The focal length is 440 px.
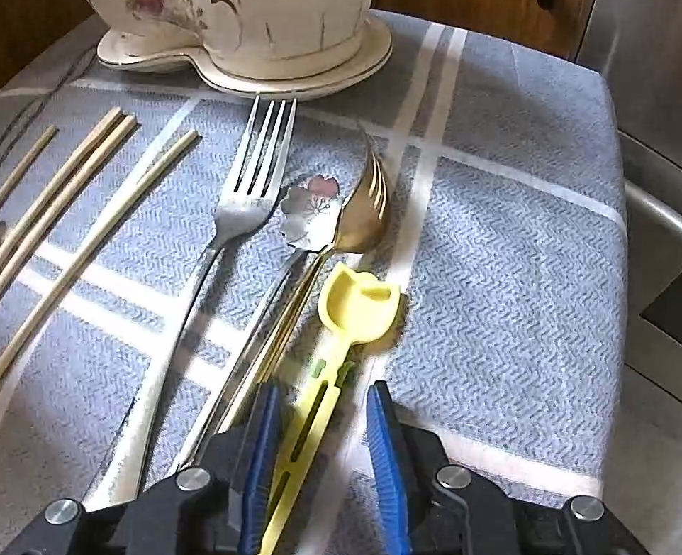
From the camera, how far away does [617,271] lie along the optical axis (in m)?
0.152

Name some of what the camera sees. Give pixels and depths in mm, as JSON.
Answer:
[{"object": "yellow tulip-headed utensil", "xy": [361, 306], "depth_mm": 141}]

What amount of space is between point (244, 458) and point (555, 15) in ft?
1.214

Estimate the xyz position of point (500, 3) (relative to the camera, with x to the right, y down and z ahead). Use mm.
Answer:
(137, -230, 298)

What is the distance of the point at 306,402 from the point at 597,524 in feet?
0.288

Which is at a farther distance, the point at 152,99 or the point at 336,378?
the point at 152,99

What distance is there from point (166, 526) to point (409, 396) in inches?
3.36

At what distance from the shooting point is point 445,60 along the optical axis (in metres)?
0.220

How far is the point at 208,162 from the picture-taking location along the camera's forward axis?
0.186 meters

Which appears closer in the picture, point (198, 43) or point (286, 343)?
point (286, 343)

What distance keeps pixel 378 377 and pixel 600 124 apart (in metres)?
0.186

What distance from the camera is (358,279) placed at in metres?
0.144

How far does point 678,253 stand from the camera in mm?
348

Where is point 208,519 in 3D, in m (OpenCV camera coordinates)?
(-0.023, 0.043, 0.066)

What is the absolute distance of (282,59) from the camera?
17.1cm

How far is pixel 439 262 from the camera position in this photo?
15.4 centimetres

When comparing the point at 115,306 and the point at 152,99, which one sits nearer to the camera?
the point at 115,306

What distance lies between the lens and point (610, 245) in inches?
6.19
